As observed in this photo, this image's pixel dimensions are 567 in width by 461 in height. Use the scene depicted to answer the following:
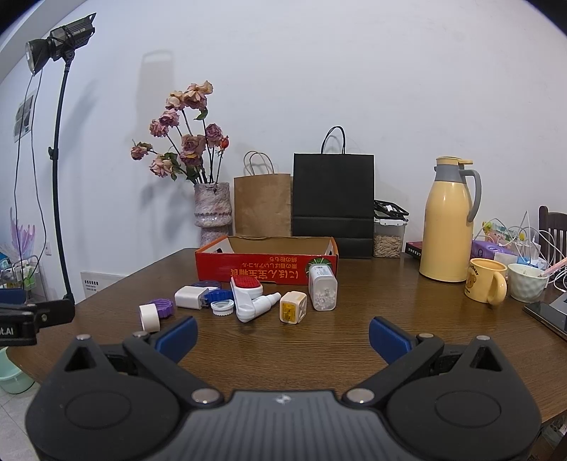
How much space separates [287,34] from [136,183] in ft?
2.86

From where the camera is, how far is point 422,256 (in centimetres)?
62.7

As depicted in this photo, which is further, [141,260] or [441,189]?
[141,260]

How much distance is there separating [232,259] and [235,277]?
5.8cm

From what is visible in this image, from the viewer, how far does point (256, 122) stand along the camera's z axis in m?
0.85

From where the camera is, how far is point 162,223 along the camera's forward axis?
100.3cm

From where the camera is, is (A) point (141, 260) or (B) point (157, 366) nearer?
(B) point (157, 366)

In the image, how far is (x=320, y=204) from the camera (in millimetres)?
786

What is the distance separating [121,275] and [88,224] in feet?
1.08

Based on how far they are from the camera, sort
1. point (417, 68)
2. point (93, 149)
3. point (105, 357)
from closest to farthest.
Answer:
point (105, 357), point (417, 68), point (93, 149)

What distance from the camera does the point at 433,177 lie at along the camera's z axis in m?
0.81

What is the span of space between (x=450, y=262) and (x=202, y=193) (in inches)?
29.61

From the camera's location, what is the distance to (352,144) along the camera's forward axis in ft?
2.71

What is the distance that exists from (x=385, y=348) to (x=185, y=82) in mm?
1132

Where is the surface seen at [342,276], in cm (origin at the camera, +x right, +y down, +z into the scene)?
(14.1, 4.9, 63.3)

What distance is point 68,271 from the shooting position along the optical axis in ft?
3.83

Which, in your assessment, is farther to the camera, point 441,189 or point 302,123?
point 302,123

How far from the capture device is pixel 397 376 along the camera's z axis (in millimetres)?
63

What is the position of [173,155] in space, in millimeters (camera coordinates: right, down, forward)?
(-384, -347, 804)

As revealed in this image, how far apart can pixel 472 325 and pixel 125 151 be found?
1.32 m

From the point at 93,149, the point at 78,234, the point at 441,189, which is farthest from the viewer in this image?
the point at 78,234

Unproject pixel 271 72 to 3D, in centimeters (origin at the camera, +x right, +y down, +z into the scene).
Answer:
(-4.8, -67.2, 79.3)

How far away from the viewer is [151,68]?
83.3cm
